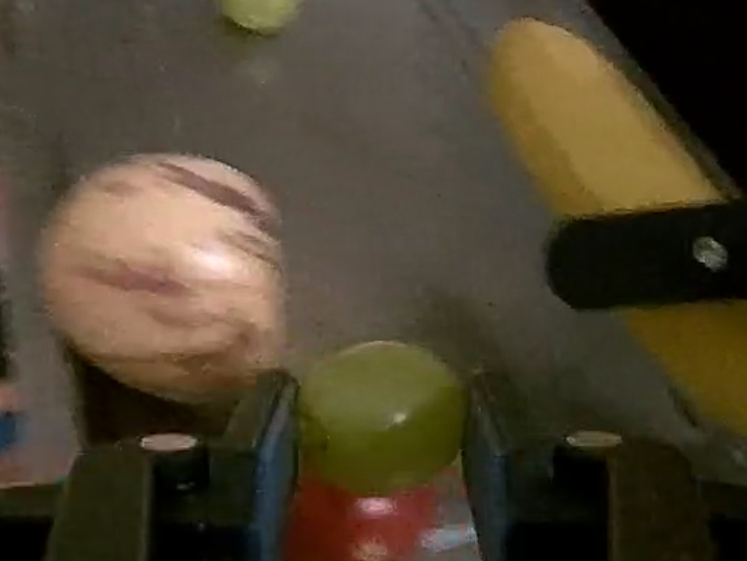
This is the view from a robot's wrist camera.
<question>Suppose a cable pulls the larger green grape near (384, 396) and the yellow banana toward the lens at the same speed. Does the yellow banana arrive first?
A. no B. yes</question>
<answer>A. no</answer>
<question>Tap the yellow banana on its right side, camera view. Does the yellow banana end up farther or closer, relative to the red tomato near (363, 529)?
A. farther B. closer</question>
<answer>B. closer</answer>
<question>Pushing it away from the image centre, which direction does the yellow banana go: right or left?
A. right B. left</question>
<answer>A. right</answer>
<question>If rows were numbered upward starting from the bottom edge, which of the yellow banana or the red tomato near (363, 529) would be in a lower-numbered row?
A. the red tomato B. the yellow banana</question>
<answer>A. the red tomato</answer>
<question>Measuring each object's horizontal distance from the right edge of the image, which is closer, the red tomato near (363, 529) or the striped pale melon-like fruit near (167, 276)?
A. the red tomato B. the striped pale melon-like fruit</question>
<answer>A. the red tomato</answer>
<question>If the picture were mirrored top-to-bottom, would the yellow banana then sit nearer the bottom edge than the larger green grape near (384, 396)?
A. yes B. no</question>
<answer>A. yes</answer>
